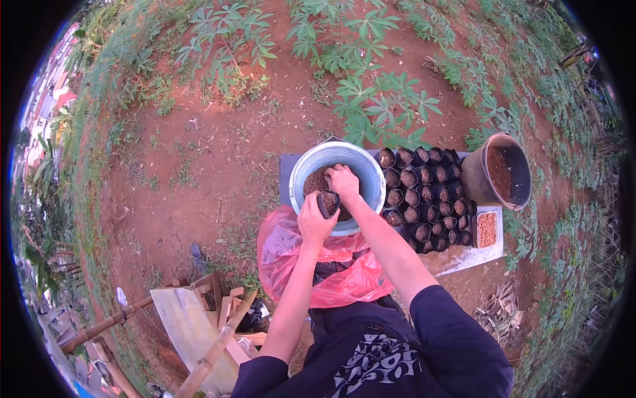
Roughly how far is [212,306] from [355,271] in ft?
4.53

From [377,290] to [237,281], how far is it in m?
1.23

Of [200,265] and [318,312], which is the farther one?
[200,265]

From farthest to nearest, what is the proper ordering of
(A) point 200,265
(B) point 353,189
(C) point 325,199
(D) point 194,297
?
(A) point 200,265
(D) point 194,297
(B) point 353,189
(C) point 325,199

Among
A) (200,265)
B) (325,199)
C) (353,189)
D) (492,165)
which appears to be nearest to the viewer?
(325,199)

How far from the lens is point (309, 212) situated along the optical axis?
488 millimetres

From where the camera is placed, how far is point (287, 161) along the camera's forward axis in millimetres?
703

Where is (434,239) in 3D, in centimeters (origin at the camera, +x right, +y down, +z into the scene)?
(39.1, 12.3, 62.5)

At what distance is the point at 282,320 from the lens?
0.35 meters

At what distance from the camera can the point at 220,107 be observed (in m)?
1.54

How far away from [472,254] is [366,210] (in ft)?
2.07

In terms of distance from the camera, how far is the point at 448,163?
2.178 ft

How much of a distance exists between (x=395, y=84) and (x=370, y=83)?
1.555 feet

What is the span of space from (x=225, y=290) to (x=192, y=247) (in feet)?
1.52

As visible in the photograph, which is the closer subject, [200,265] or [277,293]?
[277,293]

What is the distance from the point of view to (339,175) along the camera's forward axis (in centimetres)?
56.4

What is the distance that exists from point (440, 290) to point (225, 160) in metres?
1.69

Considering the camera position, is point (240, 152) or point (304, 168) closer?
point (304, 168)

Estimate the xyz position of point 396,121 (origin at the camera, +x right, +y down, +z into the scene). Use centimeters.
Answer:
(47.7, -53.3, 117.2)

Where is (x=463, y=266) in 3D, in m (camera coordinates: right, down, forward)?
(0.598, 0.263, 0.684)

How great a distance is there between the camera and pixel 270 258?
1.781 feet

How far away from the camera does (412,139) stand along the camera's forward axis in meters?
0.96

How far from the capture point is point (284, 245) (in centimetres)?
54.1
